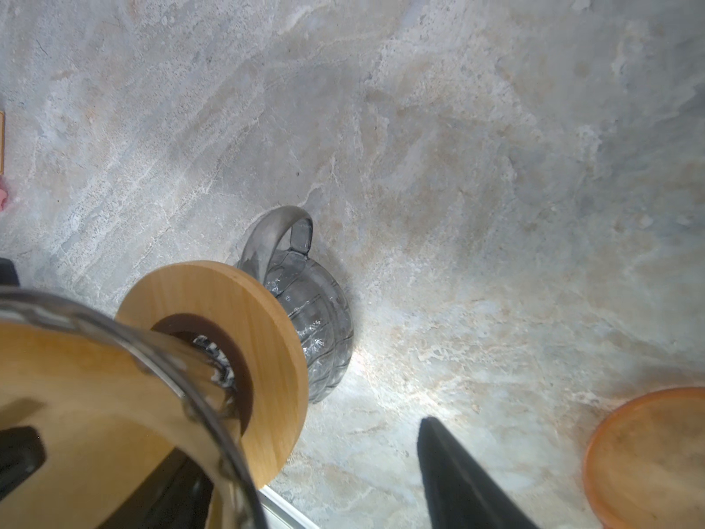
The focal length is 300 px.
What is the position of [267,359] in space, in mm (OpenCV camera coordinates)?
(-34, 35, 114)

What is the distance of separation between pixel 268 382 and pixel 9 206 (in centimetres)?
37.7

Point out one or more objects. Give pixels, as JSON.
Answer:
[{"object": "clear glass carafe", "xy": [320, 329]}, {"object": "filter", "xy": [33, 366]}]

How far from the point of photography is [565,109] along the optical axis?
0.607 ft

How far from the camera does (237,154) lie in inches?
8.75

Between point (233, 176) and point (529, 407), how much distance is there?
0.258m

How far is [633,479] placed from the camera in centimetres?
19.5

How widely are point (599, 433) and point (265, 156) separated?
0.272 m

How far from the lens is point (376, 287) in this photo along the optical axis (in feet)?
0.704

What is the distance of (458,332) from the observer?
0.208m

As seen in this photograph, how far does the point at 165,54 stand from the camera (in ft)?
0.735

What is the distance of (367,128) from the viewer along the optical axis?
204mm

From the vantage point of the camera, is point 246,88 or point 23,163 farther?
point 23,163

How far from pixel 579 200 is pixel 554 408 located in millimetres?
121

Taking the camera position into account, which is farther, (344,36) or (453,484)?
(344,36)

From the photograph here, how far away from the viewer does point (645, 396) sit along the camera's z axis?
0.185m

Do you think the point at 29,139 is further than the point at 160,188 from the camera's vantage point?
Yes

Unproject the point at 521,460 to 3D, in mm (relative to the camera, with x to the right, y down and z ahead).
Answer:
(110, 121, 210)
